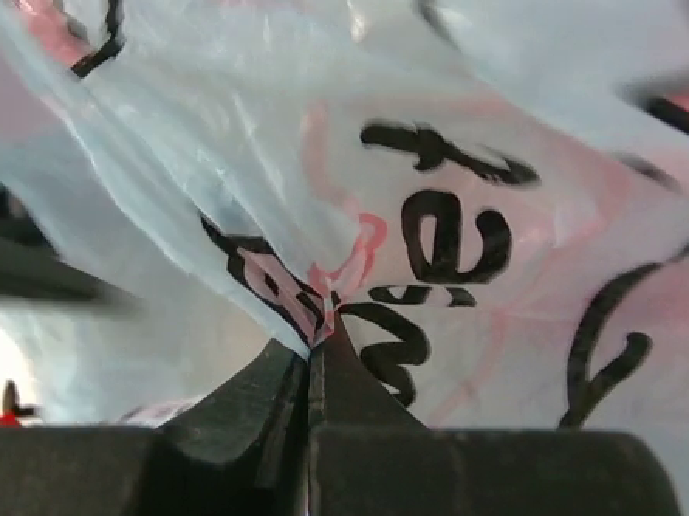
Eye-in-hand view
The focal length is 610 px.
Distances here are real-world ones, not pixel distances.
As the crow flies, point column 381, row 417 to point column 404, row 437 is 0.05 metres.
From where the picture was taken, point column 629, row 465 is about 0.03 metres away.
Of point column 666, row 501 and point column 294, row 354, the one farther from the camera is point column 294, row 354.
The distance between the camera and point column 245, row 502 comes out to 0.05 metres.
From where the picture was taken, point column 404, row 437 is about 0.03 metres away.
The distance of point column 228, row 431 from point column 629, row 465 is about 0.05 metres.
